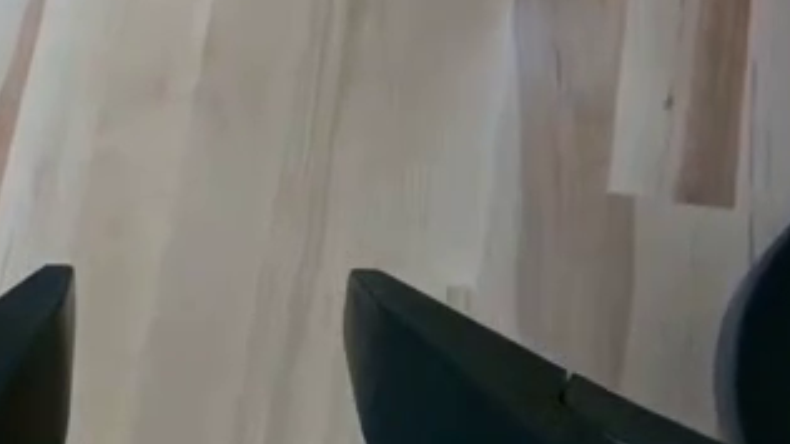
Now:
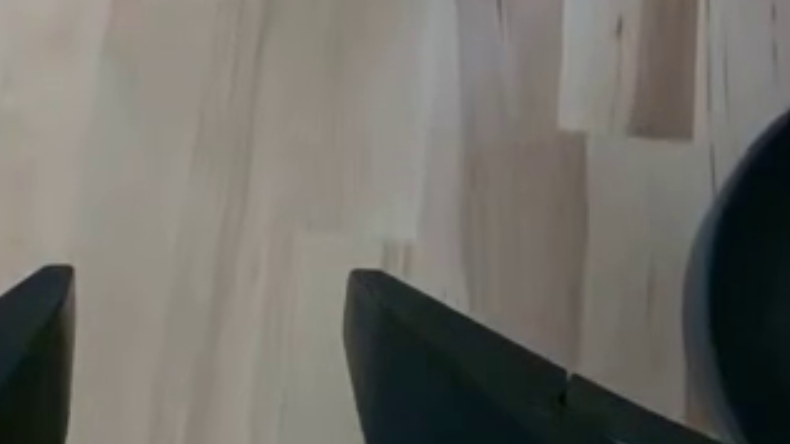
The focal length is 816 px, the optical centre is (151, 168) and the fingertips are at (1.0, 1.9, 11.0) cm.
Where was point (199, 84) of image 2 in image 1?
[282, 132]
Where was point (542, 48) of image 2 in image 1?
[597, 117]
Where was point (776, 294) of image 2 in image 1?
out of view
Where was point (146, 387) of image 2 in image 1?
[228, 400]
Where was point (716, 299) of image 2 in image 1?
[744, 350]
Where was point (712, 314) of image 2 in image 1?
[740, 362]
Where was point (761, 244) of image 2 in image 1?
out of view
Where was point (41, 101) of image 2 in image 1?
[137, 142]
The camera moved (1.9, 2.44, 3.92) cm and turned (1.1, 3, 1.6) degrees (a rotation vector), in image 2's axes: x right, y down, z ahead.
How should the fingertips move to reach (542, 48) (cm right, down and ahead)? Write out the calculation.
Match in image 1: (597, 117)
Lens distortion: small
Without the rotation = (597, 117) rotated by (-1.1, -3, -1.6) degrees = (541, 122)
Parallax in y = 122 − 48 = 74 px
Pixels from centre = 122 − 168 = -46 px
Depth = (focal length × move down − pixels from centre × move ahead) ÷ parallax = (816 × 2.44 − (-46) × 3.92) ÷ 74 = (1991.04 − (-180.32)) ÷ 74 = 2171.36 ÷ 74 = 29.3 cm
Right of the camera ≈ 14.2 cm
Down from the camera ≈ -4.3 cm
From the fingertips = (right, down, depth) − fingertips = (14.2, -4.3, 29.3) − (1.0, 1.9, 11.0) = (13.2, -6.2, 18.3) cm
Would the fingertips close on that exact spot? no
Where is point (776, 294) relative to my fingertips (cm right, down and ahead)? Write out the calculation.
Match in image 1: out of view, so can't triangulate
Depth by eye ≈ 23.8 cm
Right of the camera ≈ 18.5 cm
Down from the camera ≈ 3.7 cm
From the fingertips = (right, down, depth) − fingertips = (18.5, 3.7, 23.8) − (1.0, 1.9, 11.0) = (17.5, 1.8, 12.8) cm
Would the fingertips close on that exact spot? no
